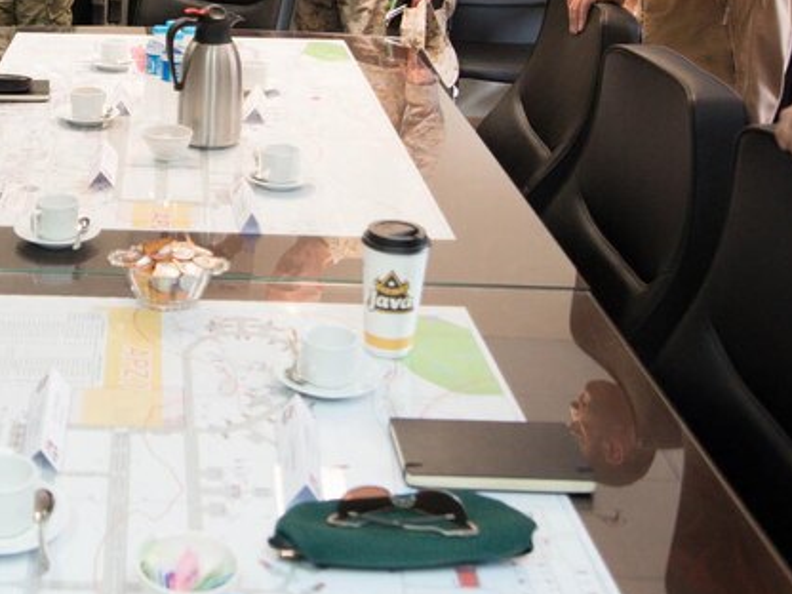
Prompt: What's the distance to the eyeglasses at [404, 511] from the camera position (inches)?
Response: around 53.4in

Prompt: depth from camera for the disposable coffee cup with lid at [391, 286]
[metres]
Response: around 1.703m

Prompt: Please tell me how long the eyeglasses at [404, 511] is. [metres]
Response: around 0.130m

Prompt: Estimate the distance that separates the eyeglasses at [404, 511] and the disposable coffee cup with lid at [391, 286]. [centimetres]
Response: around 38.8cm

